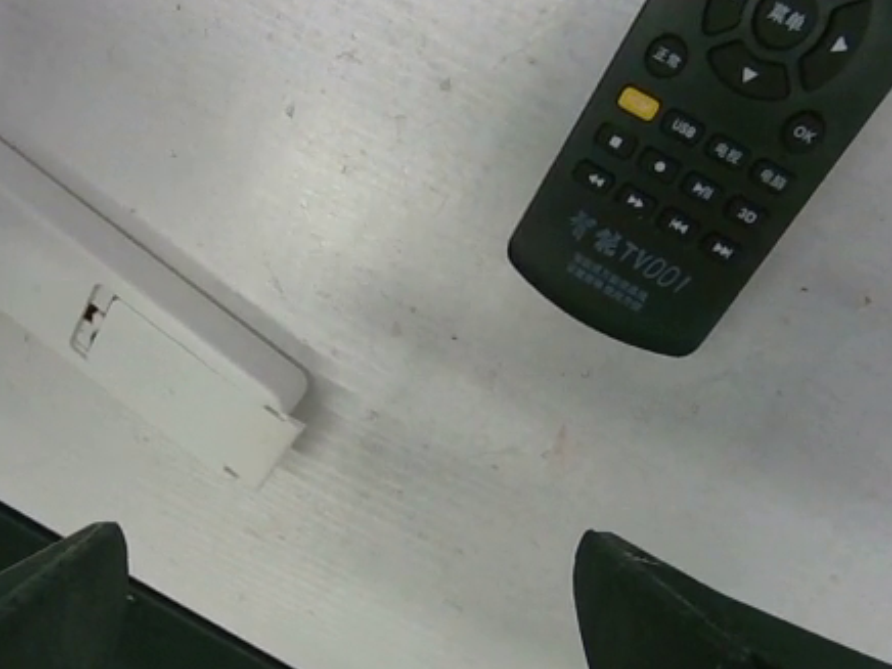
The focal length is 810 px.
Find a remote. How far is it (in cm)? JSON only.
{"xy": [757, 60], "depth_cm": 14.6}
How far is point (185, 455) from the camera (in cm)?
25.8
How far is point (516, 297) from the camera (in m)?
0.203
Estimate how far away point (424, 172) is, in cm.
19.6
